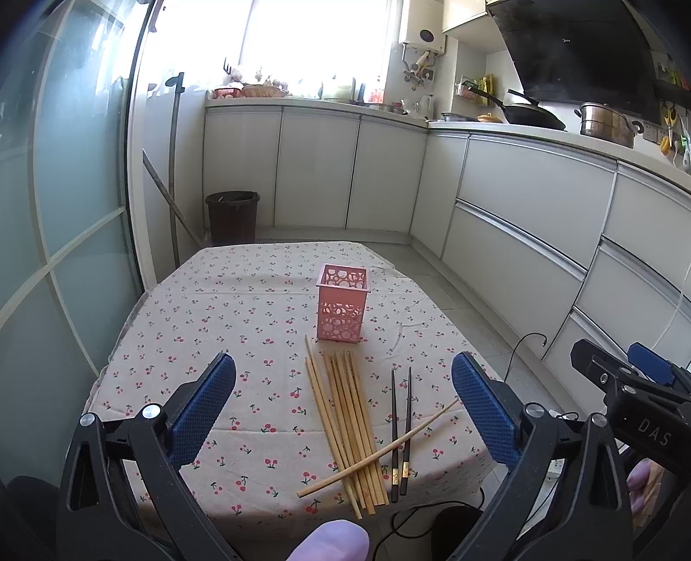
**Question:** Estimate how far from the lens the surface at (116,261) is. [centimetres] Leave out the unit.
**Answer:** 37.6

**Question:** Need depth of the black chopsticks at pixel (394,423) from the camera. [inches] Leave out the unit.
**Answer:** 11.5

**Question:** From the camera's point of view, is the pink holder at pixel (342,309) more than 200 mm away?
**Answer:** Yes

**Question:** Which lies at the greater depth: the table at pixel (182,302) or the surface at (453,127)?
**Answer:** surface at (453,127)

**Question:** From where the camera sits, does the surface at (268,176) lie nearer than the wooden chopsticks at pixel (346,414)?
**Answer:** No

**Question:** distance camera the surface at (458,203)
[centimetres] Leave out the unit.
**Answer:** 110.5

